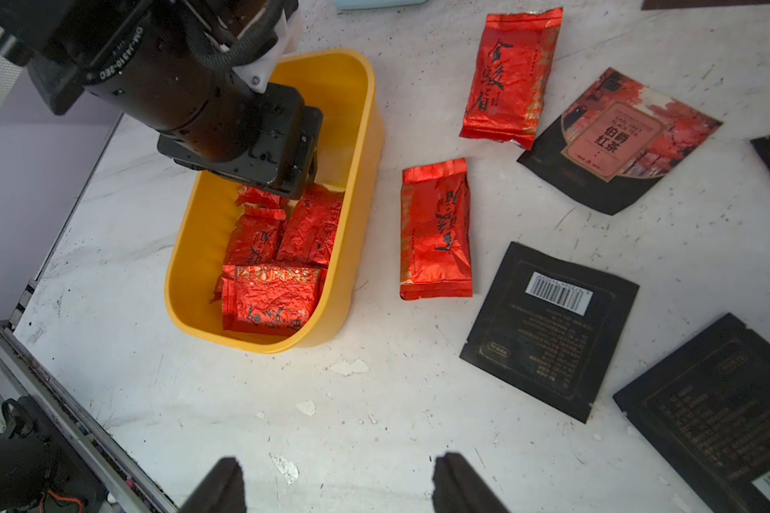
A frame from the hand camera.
Carrying the black barcoded sachet at pixel [754, 433] to the barcode label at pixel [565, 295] means a horizontal move to the left in the frame.
Vertical direction of the red foil sachet at pixel [519, 37] from the barcode label in the frame: up
Compared with the red foil sachet at pixel [519, 37], the black barcoded sachet at pixel [754, 433] is, in distance from the camera, closer.
Looking at the image, the black barcoded sachet at pixel [754, 433] is positioned relative to the red foil sachet at pixel [519, 37] in this vertical direction: down.
If the robot picked up the black barcoded sachet at pixel [754, 433], it would carry it to the red foil sachet at pixel [519, 37] by moving it to the left in the frame.
